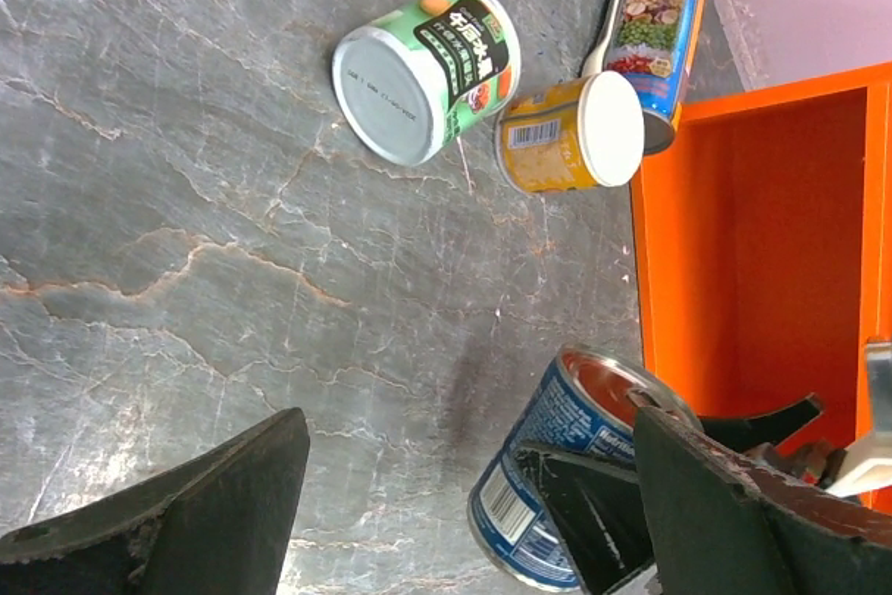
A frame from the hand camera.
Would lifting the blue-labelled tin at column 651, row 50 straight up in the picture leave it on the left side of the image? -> No
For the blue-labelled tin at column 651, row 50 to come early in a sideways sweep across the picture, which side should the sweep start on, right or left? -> Right
